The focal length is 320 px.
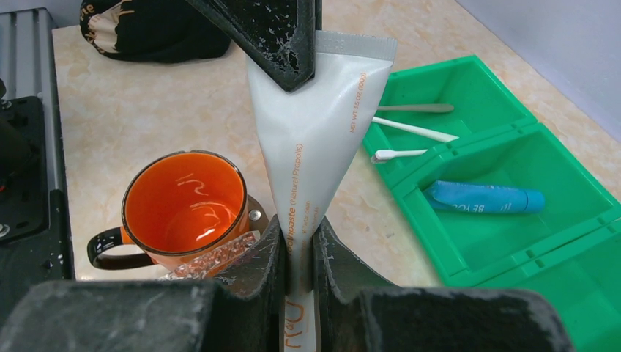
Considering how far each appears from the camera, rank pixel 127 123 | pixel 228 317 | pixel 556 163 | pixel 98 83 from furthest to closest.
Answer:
pixel 98 83
pixel 127 123
pixel 556 163
pixel 228 317

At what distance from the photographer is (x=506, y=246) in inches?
13.88

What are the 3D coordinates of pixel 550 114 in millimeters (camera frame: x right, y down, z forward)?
(363, -96, 474)

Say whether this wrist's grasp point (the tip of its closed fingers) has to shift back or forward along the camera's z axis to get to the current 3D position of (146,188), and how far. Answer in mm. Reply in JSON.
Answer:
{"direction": "forward", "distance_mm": 98}

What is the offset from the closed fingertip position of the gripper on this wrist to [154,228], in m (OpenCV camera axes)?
(-0.125, 0.021, 0.112)

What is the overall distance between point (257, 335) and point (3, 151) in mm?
411

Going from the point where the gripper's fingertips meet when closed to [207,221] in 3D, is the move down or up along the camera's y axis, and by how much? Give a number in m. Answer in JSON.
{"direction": "down", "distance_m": 0.022}

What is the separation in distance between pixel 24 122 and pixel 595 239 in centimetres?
62.9

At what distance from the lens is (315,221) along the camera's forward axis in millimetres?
113

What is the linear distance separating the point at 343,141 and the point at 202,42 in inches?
17.17

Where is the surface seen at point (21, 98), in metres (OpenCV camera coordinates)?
(-0.371, -0.102, 0.402)

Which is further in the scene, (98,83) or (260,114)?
(98,83)

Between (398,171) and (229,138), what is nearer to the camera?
(398,171)

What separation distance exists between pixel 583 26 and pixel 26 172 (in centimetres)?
76.7

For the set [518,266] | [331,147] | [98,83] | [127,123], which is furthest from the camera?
[98,83]

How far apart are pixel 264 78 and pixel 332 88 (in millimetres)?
22

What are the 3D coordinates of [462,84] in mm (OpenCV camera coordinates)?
(203, -125, 421)

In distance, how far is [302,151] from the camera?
0.104 metres

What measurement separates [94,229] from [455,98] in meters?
0.472

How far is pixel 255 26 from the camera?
9.3cm

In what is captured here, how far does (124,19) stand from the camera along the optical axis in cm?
42.9

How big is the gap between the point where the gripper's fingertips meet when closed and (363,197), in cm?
23.5

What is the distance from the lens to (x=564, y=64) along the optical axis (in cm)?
50.9

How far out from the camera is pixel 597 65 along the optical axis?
1.538ft

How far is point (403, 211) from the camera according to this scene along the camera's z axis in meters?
0.337

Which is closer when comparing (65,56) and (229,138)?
(229,138)

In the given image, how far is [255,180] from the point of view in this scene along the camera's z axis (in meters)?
0.376
